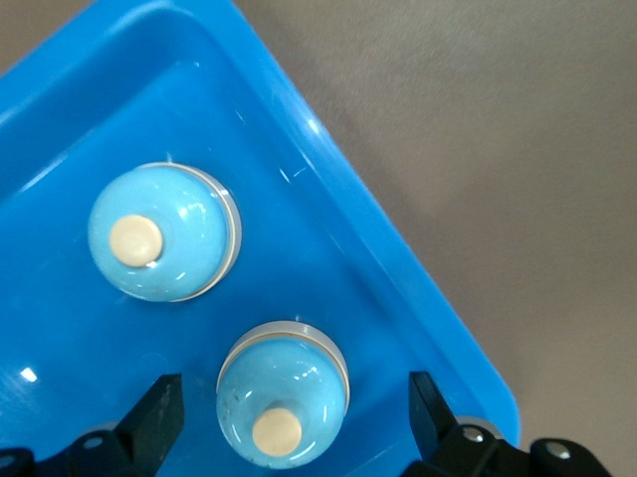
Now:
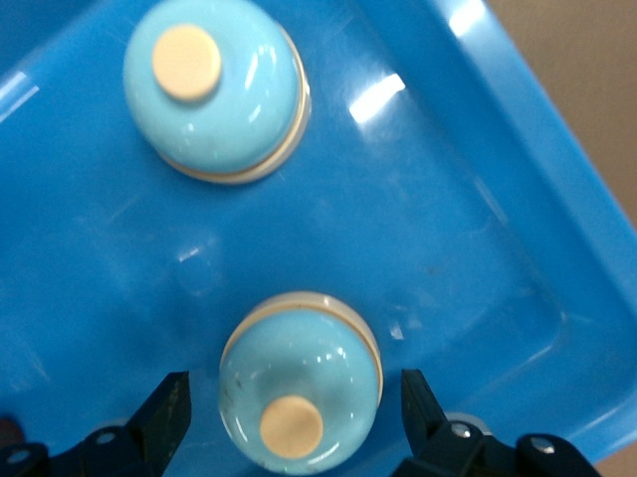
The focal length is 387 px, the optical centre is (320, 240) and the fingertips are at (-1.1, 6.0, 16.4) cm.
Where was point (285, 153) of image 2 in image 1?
[228, 267]
